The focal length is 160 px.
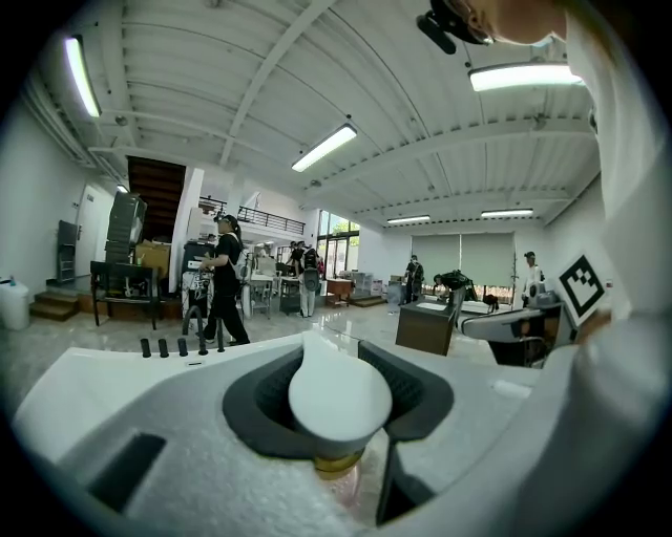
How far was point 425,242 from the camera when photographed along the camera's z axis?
4.896 m

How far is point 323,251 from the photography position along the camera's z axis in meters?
6.149

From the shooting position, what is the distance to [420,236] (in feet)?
16.457

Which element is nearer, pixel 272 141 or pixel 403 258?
pixel 272 141

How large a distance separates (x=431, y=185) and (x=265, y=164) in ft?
10.847

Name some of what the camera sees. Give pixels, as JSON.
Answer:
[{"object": "bottle", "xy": [337, 395]}]

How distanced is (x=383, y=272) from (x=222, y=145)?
18.608ft

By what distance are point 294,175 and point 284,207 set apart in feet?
10.401

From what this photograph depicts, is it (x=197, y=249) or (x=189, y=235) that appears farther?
(x=189, y=235)

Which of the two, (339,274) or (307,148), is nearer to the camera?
(307,148)

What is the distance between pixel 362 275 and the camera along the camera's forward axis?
6.133 metres

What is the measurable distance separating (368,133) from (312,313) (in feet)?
11.100

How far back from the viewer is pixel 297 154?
2.338m

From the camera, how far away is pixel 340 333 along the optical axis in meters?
2.570

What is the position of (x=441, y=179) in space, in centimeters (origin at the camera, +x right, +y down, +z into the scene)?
(199.8, -160.2, 250.6)

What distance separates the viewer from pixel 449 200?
3067 millimetres

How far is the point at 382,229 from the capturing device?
5.695 metres

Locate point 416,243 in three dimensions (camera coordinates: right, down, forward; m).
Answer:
(2.719, -0.678, 5.081)
